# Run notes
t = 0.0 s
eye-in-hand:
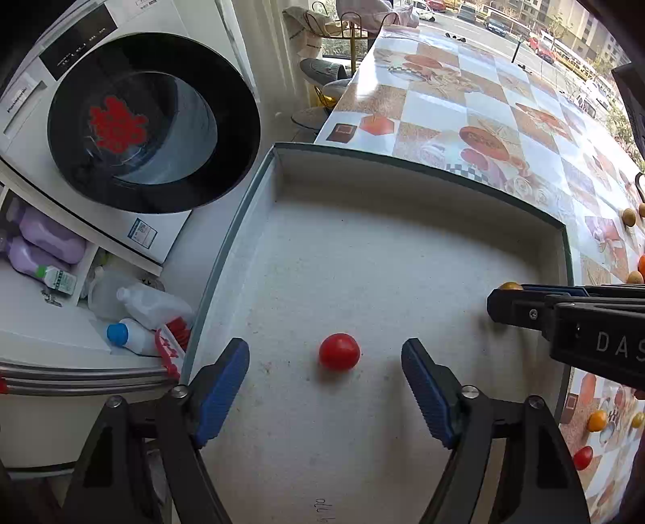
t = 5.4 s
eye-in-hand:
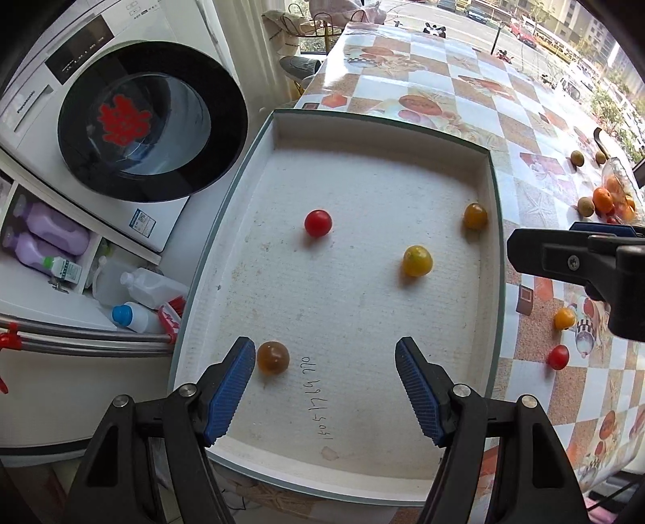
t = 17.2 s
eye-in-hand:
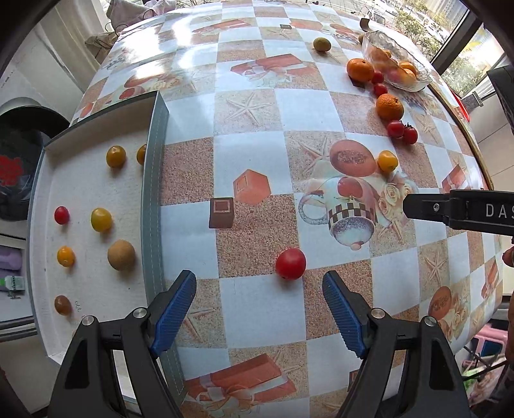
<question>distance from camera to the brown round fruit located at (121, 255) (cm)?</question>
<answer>The depth is 12.6 centimetres.</answer>
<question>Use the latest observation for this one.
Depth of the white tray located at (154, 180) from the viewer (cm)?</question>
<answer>I'd estimate 14.4 centimetres.</answer>
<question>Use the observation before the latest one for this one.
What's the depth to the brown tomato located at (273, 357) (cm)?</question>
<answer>Somewhere near 14.9 centimetres.</answer>
